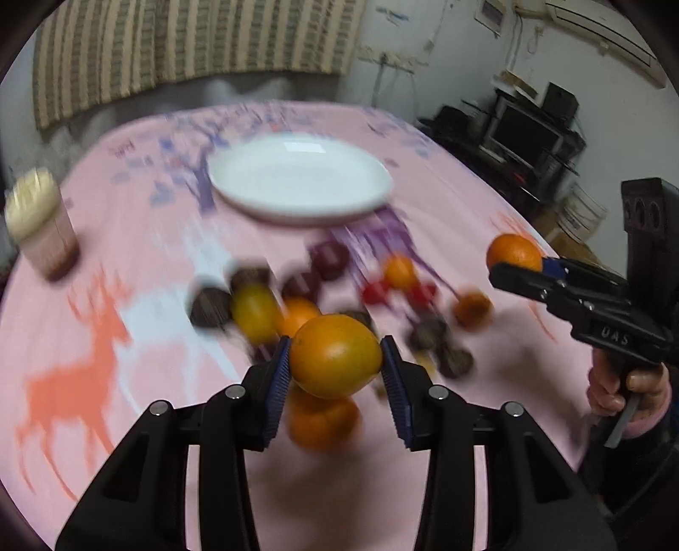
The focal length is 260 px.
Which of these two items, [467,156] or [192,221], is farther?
[467,156]

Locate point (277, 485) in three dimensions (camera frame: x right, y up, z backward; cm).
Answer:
(-3.8, -13.5, -12.8)

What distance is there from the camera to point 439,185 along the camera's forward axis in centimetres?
43.1

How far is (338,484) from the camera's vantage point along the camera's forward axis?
5.32 inches

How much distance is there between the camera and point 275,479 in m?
0.131

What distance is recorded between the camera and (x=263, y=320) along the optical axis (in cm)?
18.2

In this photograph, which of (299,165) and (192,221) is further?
(299,165)

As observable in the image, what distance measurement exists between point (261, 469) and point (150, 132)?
2.191 ft

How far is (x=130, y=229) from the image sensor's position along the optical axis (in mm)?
243

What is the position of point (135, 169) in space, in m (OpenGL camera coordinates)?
(-0.349, 0.191, -0.324)

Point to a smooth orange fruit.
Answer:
(335, 356)

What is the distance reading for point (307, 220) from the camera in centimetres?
27.3

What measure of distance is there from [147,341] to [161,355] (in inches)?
0.78

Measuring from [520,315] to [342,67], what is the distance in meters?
1.075

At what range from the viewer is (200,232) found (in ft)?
0.864

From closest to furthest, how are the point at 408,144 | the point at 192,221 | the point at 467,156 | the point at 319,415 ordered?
the point at 319,415 → the point at 192,221 → the point at 408,144 → the point at 467,156

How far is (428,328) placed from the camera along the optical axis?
0.672ft

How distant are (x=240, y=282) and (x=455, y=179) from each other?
458 millimetres
